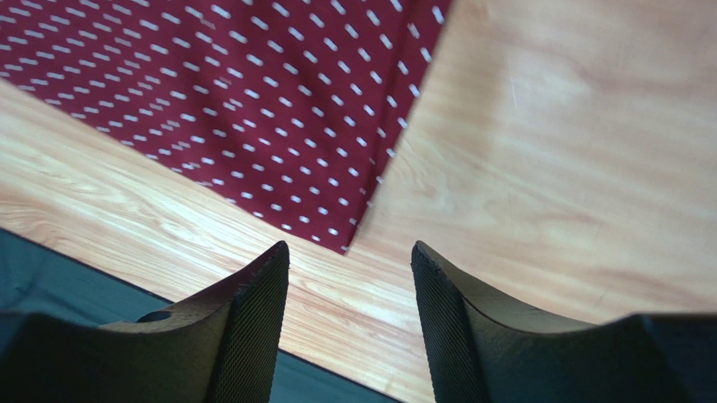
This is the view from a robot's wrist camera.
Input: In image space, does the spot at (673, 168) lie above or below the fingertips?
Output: Above
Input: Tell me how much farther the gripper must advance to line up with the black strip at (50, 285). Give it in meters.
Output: 0.065 m
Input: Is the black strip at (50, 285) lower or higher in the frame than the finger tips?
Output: Lower
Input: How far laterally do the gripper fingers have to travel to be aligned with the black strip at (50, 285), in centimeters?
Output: Left by 27.8 cm
